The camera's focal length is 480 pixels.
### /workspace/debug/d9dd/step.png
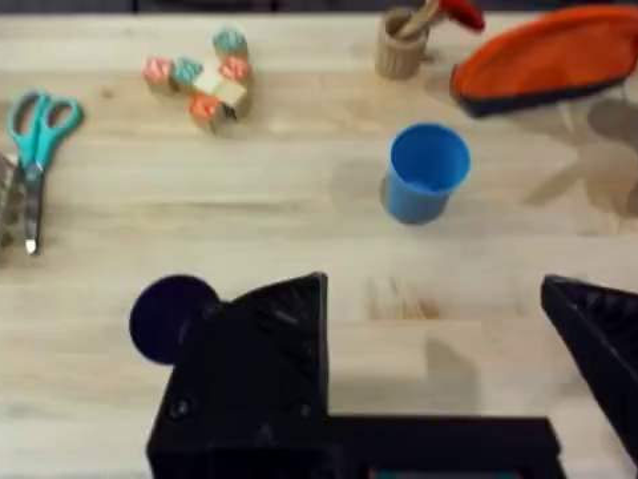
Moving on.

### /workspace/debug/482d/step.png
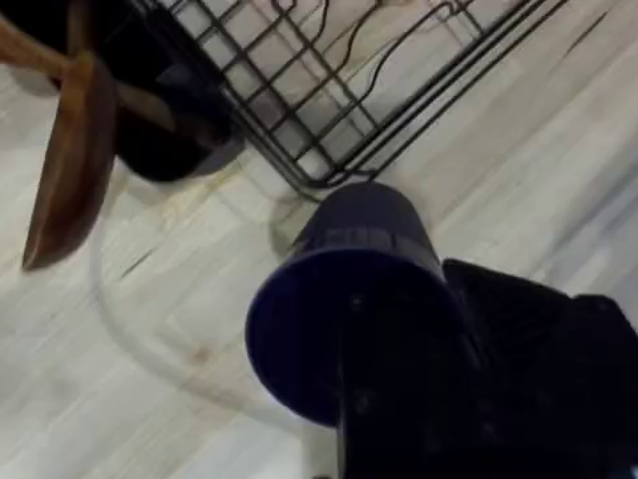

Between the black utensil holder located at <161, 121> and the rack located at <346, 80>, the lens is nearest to the black utensil holder.
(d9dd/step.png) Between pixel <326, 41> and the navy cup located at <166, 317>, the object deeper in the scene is pixel <326, 41>.
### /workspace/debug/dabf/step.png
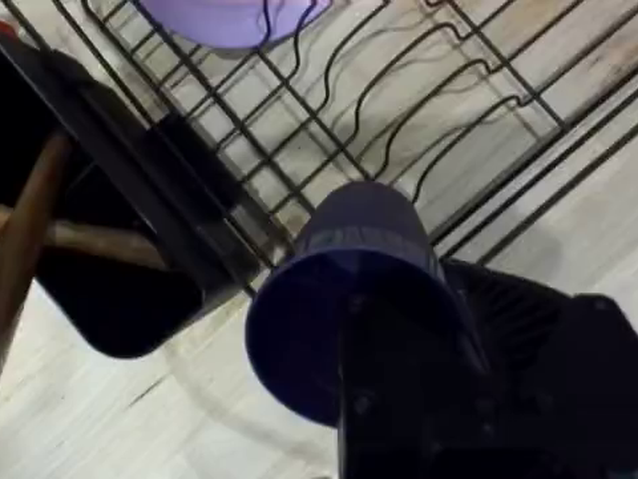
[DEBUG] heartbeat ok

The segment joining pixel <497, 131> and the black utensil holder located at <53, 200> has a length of 0.255 meters.
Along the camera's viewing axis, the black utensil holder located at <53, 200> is 0.202 meters out.
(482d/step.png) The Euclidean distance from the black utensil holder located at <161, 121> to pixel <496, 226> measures 0.274 meters.
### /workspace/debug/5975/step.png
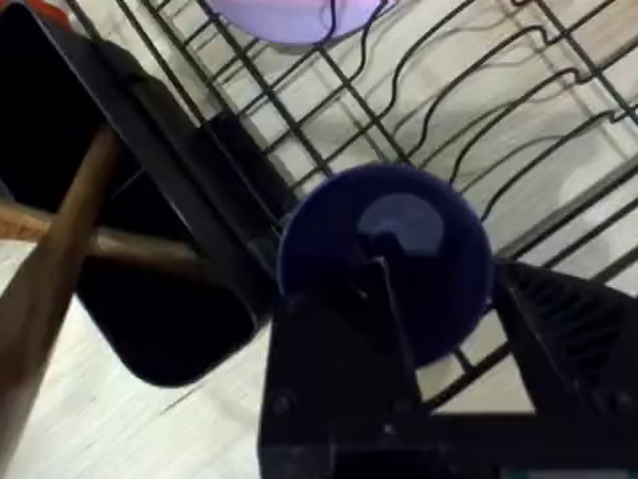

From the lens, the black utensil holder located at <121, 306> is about 0.194 meters away.
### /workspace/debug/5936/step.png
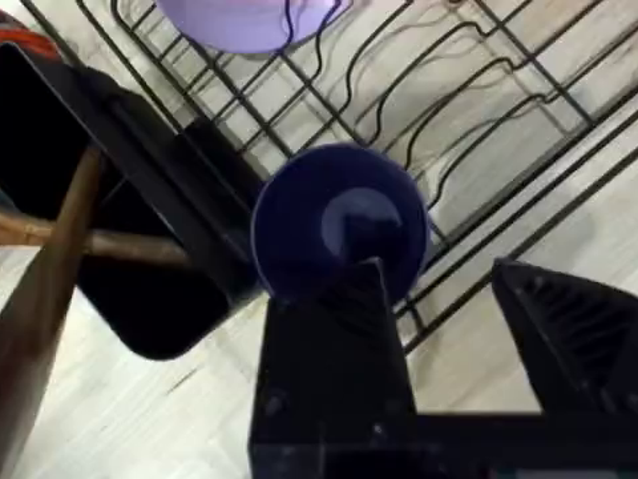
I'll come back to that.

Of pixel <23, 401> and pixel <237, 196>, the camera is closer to pixel <23, 401>.
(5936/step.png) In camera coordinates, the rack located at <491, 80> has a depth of 0.308 meters.
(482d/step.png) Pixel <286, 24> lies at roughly 0.372 meters from the camera.
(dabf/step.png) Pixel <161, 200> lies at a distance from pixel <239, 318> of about 0.127 meters.
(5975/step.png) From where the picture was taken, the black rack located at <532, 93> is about 0.285 meters away.
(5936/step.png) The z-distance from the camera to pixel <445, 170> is 0.314 meters.
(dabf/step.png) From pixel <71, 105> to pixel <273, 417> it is 0.219 meters.
